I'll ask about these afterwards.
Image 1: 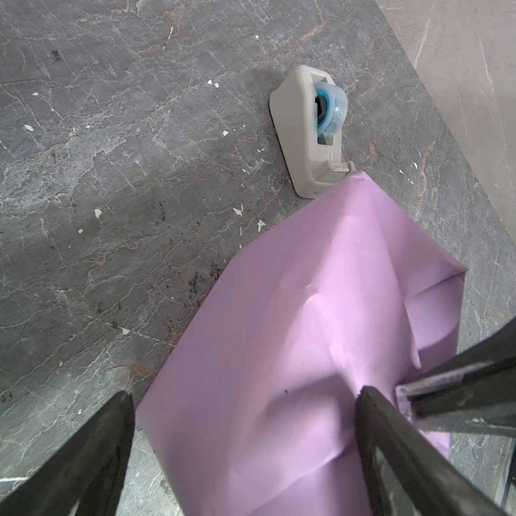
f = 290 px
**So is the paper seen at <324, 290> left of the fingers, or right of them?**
right

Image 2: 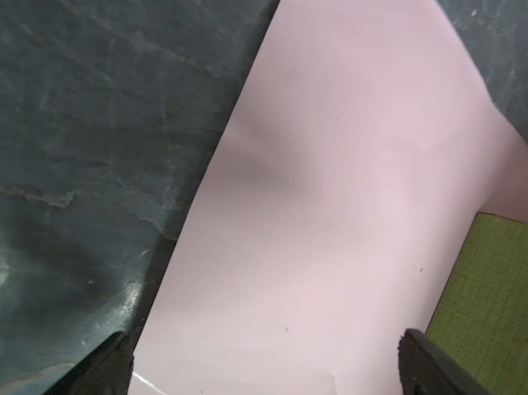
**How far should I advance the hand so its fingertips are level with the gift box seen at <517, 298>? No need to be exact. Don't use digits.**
seven centimetres

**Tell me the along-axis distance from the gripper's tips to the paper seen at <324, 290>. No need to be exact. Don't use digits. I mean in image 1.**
two centimetres

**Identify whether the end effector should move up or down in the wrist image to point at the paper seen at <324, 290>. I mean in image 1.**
up

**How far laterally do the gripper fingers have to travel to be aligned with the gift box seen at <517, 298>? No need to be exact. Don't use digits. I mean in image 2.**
sixteen centimetres right

